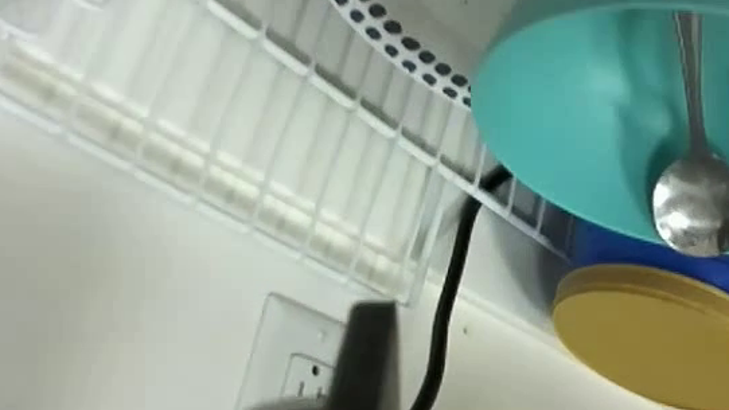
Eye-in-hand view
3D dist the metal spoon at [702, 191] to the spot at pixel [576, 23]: 92 mm
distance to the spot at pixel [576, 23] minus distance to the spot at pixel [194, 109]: -114 mm
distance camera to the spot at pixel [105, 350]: 468 mm
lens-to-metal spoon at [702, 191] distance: 408 mm
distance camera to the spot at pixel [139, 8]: 484 mm
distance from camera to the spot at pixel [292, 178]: 538 mm
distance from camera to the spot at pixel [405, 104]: 588 mm
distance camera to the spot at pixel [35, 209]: 452 mm
